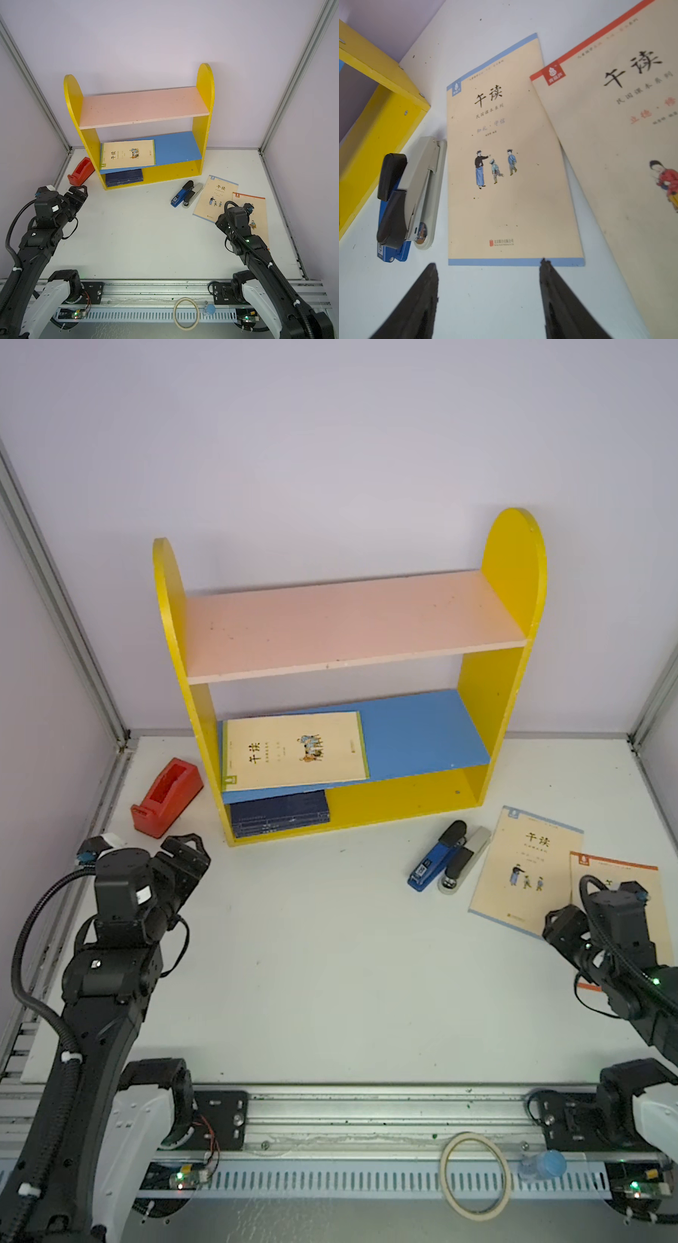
[request] how much further does the gripper need to advance to be level with the blue-edged book at (513, 205)
In m, please. Digits only.
[reply] 0.107
[request] Does the blue-edged book at (513, 205) lie on the left-hand or right-hand side of the gripper?
[reply] right
